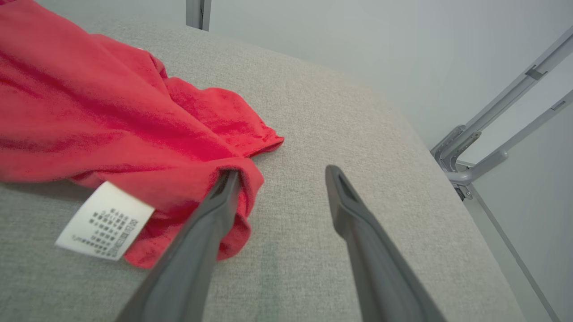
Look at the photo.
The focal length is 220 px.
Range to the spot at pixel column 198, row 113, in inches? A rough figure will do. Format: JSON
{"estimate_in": 7}

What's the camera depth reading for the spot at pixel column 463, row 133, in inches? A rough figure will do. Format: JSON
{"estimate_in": 34}

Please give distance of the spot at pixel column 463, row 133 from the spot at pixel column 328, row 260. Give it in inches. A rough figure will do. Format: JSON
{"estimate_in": 39}

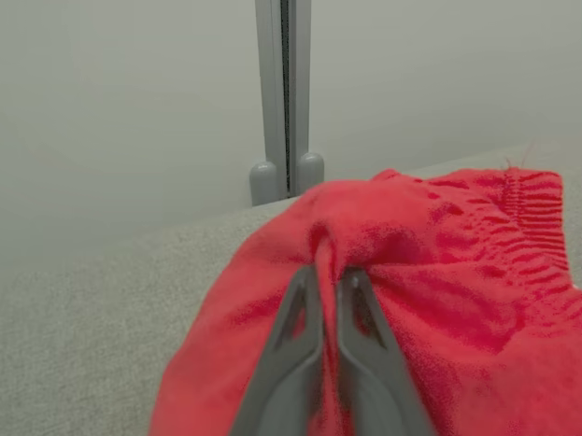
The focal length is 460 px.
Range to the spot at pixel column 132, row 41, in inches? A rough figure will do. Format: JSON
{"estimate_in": 20}

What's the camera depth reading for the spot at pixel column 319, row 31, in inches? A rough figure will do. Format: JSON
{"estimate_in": 23}

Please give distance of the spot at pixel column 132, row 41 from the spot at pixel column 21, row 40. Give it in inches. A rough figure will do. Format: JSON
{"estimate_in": 4}

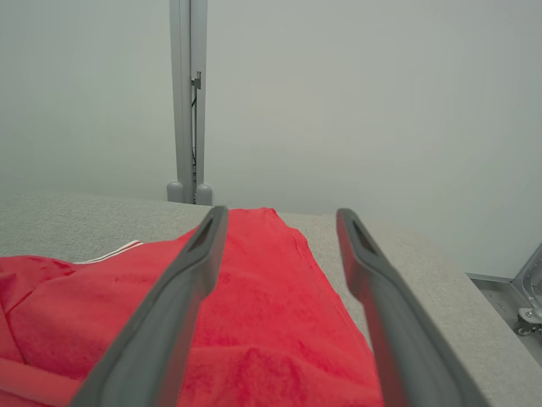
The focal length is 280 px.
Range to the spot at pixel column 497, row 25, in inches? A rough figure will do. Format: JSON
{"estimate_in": 20}

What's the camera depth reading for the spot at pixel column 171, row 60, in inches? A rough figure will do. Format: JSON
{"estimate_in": 22}

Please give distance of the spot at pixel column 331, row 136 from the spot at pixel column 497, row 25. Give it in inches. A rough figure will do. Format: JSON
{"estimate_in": 15}

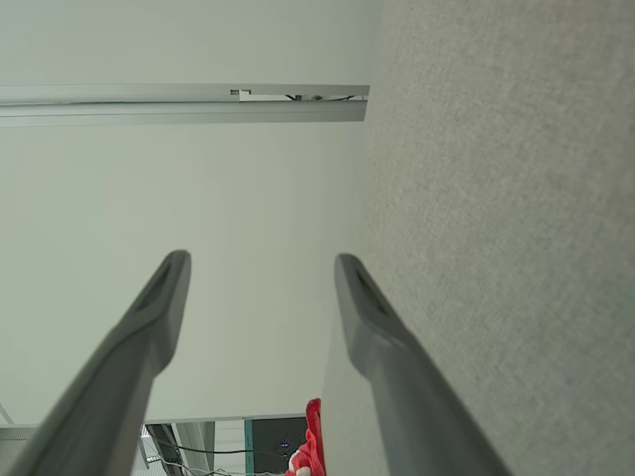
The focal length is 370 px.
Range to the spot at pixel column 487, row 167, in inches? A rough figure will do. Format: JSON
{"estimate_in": 7}

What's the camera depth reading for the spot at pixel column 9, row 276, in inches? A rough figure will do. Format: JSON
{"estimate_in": 29}

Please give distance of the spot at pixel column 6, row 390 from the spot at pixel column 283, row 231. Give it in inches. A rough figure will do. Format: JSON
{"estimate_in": 39}

